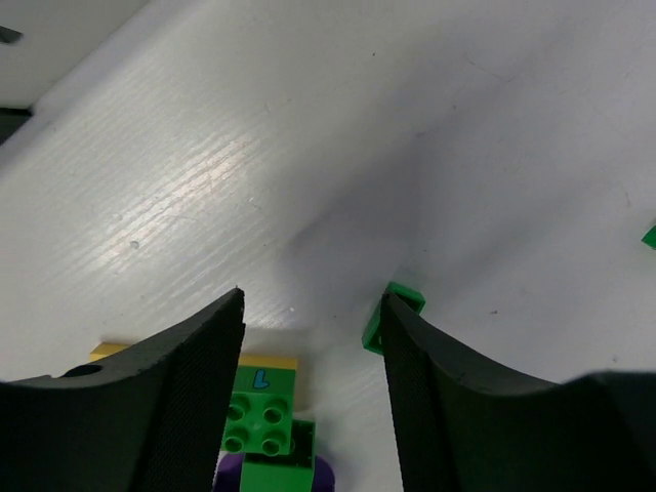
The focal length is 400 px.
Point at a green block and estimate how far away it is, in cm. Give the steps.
Location: (258, 424)
Edges: (255, 452), (262, 367)
Apparent size = sqrt((262 - 255)^2 + (452 - 367)^2) = 85 px
True size ≈ 3.5 cm
Depth = focal length * true size / apparent size = 400 * 3.5 / 85 = 16.5 cm
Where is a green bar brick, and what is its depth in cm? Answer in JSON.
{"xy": [650, 240], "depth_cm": 17.8}
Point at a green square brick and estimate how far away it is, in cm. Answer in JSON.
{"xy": [281, 474], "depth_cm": 17.7}
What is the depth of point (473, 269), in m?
0.18
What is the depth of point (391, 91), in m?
0.16
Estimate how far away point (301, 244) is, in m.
0.18
